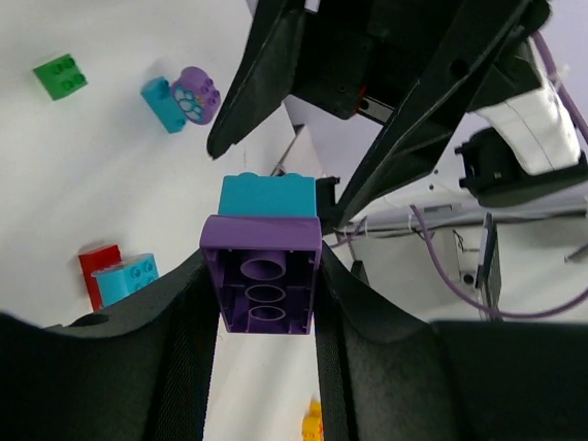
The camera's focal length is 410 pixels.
(1) A tray lid slides in from the camera's right side. Which is hidden first: the green brick located at (x=61, y=77) or the purple brick located at (x=262, y=260)?
Solution: the purple brick
(2) If an object sitting exactly at the photo's centre swapped places with the green brick located at (x=61, y=77), which way would the green brick located at (x=61, y=77) move, right or left?
Solution: right
(3) Between the claim that the red lego located at (x=102, y=258) is further left than the purple brick located at (x=262, y=260) and the claim that the purple brick located at (x=262, y=260) is further left than the red lego located at (x=102, y=258), which is mistaken, the second claim or the first claim?
Solution: the second claim
(4) Suppose you list the objects from nearest to farthest relative to the camera. Is the purple brick located at (x=262, y=260) listed later than the red lego located at (x=102, y=258)?
Solution: no
(5) Tapping the red lego located at (x=102, y=258) on its right edge sends it which way, toward the centre or away from the centre of the image?
Solution: away from the centre
(6) A shout from the camera bounces off each object. Which of the green brick located at (x=61, y=77) or the purple brick located at (x=262, y=260) sends its echo back quicker?
Solution: the purple brick
